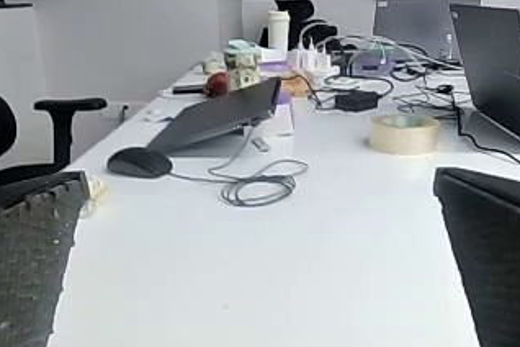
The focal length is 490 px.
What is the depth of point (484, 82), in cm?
95.0
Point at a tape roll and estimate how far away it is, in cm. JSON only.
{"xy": [401, 133], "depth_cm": 78.8}
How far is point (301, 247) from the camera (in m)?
0.527
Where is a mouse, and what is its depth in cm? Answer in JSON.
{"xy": [136, 161], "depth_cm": 73.8}
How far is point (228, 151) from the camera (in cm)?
83.9
